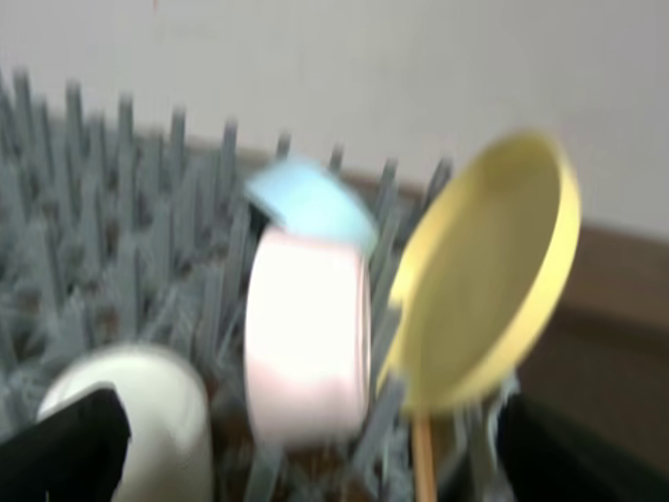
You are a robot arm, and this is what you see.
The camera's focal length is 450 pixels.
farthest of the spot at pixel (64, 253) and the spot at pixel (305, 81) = the spot at pixel (305, 81)
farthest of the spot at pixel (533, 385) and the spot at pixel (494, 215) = the spot at pixel (533, 385)
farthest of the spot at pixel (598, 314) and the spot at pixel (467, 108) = the spot at pixel (467, 108)
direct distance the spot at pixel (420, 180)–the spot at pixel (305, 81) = 0.21 m
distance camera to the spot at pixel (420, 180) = 0.64 m
